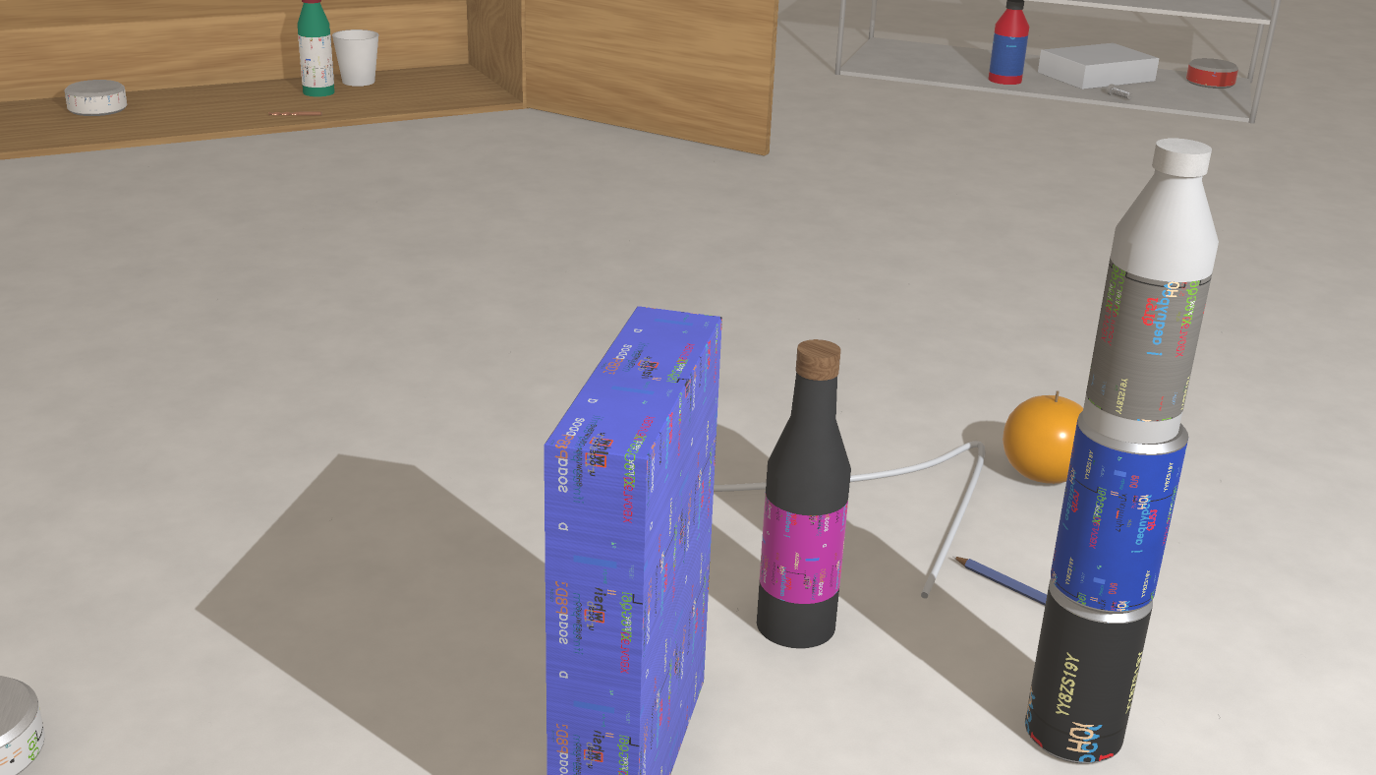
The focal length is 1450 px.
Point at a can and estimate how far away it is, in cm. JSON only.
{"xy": [1084, 679], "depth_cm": 93.9}
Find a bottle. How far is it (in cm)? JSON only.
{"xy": [805, 509], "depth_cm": 102.2}
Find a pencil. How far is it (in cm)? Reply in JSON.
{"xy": [1003, 579], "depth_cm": 115.5}
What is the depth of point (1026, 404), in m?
1.293
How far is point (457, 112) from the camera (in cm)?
227.9
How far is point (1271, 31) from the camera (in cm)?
233.6
